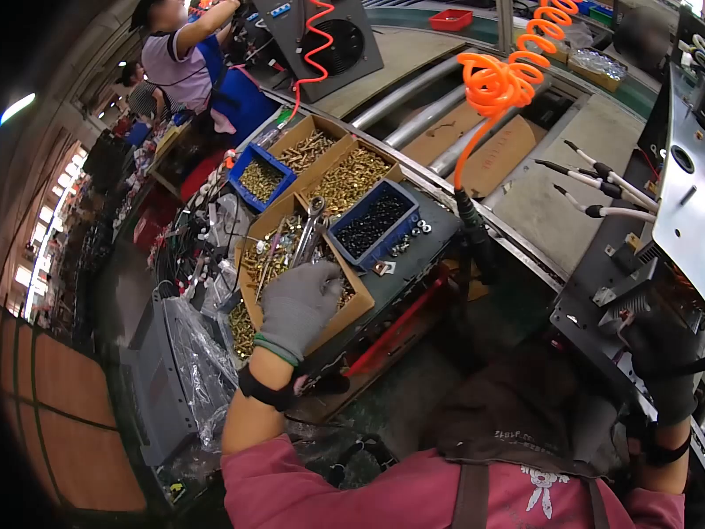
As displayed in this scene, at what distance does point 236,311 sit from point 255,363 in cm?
26.7

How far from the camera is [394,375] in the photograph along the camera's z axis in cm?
109.5

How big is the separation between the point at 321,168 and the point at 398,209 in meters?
0.20

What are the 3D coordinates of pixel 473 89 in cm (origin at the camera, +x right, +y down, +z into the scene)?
(11.8, -18.3, 21.6)

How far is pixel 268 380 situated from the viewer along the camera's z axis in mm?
265

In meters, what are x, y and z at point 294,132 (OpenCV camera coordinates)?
(-0.152, -0.322, 0.605)

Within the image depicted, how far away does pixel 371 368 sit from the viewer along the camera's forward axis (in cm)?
77.4

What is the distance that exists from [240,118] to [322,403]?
1019 millimetres

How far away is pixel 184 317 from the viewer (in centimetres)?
45.9

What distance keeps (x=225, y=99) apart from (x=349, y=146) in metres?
0.65

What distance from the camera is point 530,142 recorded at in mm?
580

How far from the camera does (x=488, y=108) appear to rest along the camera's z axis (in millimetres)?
226

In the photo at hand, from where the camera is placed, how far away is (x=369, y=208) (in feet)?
1.55

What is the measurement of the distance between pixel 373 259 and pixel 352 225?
0.07 metres

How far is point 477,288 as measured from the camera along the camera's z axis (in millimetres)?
974

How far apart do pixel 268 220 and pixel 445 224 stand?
339 mm

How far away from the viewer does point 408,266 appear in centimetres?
42.9

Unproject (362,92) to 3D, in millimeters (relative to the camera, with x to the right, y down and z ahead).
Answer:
(12, -528, 714)
